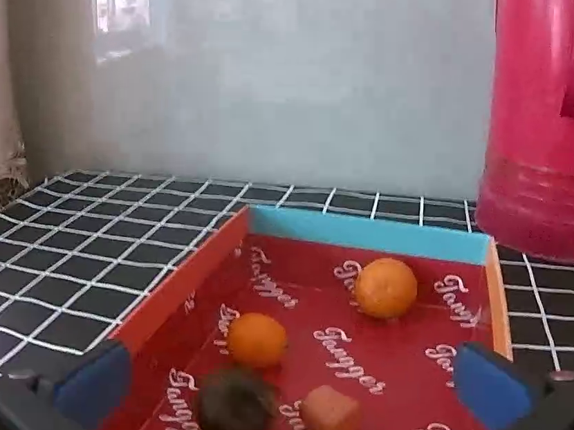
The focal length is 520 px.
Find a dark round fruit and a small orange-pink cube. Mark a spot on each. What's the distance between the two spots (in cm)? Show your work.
Dark round fruit: at (236, 410), depth ≈ 21.4 cm
Small orange-pink cube: at (332, 413), depth ≈ 21.9 cm
Gap in the image plane ≈ 4.3 cm
Depth gap = 21.9 − 21.4 = 0.5 cm
Distance = √(gap in the image plane² + depth gap²) = √(4.3² + 0.5²) = 4.3 cm
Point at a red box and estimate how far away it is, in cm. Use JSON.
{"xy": [198, 281], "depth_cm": 28.9}
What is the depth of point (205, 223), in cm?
46.9
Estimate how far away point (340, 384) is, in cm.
26.9
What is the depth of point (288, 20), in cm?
53.3
